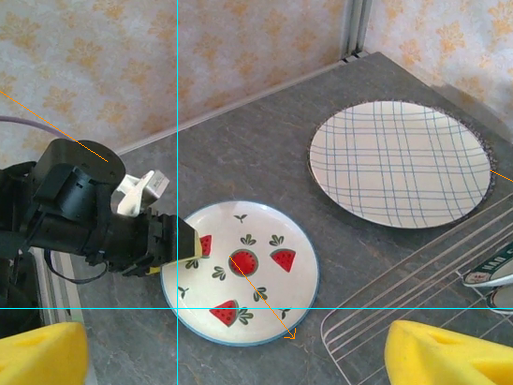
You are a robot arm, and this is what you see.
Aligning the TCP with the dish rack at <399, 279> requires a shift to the right.
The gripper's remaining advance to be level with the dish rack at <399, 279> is 0.310 meters.
